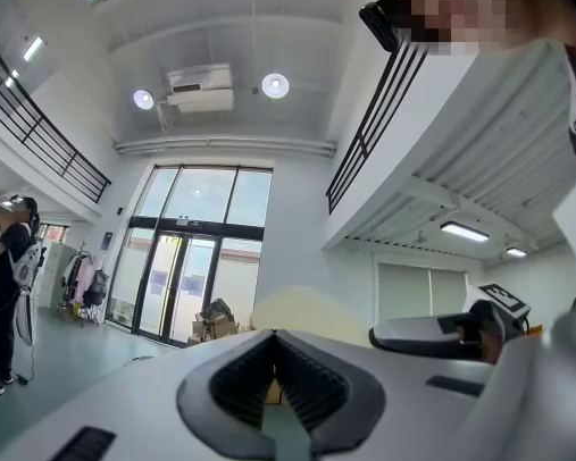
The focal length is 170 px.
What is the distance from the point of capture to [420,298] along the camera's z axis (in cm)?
328.7

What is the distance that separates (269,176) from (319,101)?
7.333ft

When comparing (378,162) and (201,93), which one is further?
(201,93)

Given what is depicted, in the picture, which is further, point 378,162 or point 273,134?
point 273,134

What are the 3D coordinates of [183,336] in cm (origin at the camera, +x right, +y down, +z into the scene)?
(-202.6, 207.6, 262.5)

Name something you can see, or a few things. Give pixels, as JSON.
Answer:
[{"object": "bread", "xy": [306, 311]}]

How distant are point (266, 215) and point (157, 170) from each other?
365.1 cm

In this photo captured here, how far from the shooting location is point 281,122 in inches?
169.13

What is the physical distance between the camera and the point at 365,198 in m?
1.95

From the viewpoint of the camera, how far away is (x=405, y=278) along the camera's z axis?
134.29 inches

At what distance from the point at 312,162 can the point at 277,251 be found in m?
2.43

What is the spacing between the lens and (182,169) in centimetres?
417.4

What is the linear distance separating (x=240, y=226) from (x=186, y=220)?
1.27m

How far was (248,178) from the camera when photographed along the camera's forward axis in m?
4.21

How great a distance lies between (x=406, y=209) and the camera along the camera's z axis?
2.24 meters

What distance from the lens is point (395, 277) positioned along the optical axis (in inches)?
133.49

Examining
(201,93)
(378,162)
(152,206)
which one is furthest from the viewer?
(152,206)

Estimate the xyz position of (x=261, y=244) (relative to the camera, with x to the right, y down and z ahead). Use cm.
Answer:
(-54.2, 29.4, 354.4)
